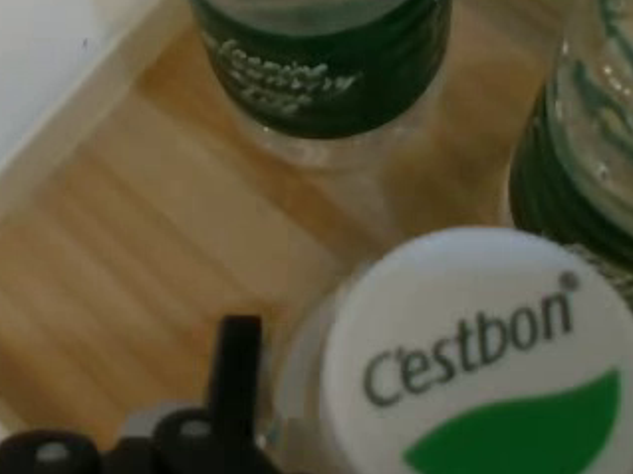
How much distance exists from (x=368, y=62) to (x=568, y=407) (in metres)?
0.123

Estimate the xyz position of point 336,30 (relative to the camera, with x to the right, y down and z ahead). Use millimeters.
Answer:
(4, -41, 237)

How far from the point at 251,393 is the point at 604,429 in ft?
0.137

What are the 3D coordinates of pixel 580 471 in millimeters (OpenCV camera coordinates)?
(29, 26, 141)

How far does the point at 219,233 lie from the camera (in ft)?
1.080

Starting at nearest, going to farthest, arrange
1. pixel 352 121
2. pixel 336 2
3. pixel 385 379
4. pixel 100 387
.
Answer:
pixel 385 379 < pixel 336 2 < pixel 352 121 < pixel 100 387

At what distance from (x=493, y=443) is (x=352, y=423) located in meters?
0.016

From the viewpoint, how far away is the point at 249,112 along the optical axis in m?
0.298

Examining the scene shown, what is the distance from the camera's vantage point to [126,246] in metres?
0.330

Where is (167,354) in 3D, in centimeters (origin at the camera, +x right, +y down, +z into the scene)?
(-4.0, 3.2, 32.3)

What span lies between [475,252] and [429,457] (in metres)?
0.028

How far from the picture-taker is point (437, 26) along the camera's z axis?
26.9 cm

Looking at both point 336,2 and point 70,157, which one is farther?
point 70,157

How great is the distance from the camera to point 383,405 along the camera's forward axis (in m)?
0.145

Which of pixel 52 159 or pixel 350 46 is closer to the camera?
pixel 350 46

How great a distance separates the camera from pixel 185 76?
1.114 feet

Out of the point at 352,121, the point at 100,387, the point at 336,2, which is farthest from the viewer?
the point at 100,387

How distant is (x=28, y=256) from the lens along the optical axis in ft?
1.087

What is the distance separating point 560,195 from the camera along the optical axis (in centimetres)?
24.1

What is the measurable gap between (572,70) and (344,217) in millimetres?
125

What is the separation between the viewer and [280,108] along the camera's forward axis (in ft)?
0.917

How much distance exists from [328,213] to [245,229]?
0.076 ft

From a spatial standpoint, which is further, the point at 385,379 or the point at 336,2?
the point at 336,2
